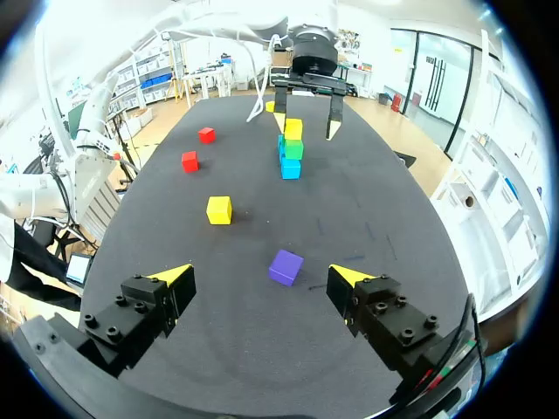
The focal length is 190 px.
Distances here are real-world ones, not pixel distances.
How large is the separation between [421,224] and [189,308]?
396mm

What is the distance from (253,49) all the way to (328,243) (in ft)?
13.86

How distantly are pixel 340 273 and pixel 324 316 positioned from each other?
13.0 centimetres

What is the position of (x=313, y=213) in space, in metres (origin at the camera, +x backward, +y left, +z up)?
(-0.281, -0.069, -0.015)

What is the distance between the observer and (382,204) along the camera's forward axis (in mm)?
291

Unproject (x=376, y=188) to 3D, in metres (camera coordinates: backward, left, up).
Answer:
(-0.320, -0.212, 0.031)

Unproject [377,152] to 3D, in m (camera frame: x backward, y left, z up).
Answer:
(-0.412, -0.287, 0.135)

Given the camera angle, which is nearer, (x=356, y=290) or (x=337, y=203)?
(x=356, y=290)

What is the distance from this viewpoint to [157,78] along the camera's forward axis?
9.380 ft

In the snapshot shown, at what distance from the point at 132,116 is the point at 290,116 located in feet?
10.73

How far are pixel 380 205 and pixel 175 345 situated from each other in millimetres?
378

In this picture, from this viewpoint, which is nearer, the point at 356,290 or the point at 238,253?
the point at 356,290

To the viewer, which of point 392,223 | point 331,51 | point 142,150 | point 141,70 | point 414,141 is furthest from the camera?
point 141,70

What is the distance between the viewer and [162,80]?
2922mm

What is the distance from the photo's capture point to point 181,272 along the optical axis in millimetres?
85

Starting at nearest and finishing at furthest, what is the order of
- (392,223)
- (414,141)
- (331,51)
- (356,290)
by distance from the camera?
1. (356,290)
2. (331,51)
3. (392,223)
4. (414,141)

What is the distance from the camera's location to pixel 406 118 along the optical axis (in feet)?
9.31

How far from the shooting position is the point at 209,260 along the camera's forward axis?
0.23 m

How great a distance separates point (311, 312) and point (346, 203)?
0.19 meters

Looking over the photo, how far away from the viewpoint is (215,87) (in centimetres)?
323.6

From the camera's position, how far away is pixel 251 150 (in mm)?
403

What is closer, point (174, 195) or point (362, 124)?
point (174, 195)

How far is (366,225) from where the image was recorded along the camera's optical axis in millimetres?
262
